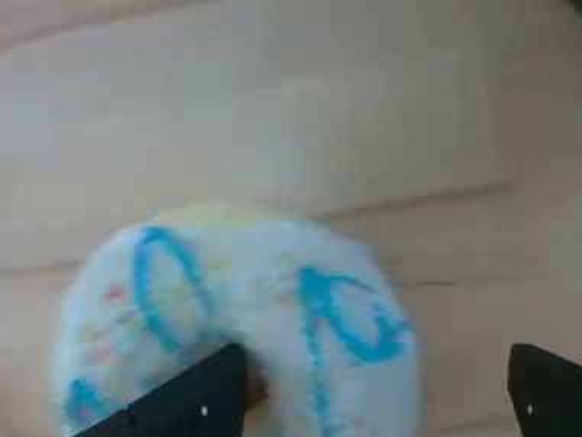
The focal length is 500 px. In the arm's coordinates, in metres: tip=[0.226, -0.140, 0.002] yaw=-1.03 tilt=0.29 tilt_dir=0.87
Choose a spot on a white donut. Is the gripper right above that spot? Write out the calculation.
White donut: at (210, 277)
Spot straight below the gripper: (380, 344)
Offset right in the image ≈ -0.038 m
Offset up in the image ≈ 0.019 m
Image right, in the arm's axes = (cos(yaw), sin(yaw)) = (cos(-1.03), sin(-1.03)) = (0.515, -0.857)
Image up, in the arm's axes = (-sin(yaw), cos(yaw)) = (0.857, 0.515)
Move = offset right × image right + offset up × image up = -0.038 × (0.515, -0.857) + 0.019 × (0.857, 0.515) = (-0.003, 0.042) m
Target = tip + move = (0.226, -0.140) + (-0.003, 0.042) = (0.223, -0.098) m
Distance to move = √((-0.003)² + 0.042²) = 0.042 m
Lined up (within 0.02 m)? 0.042 ≥ 0.02, so no
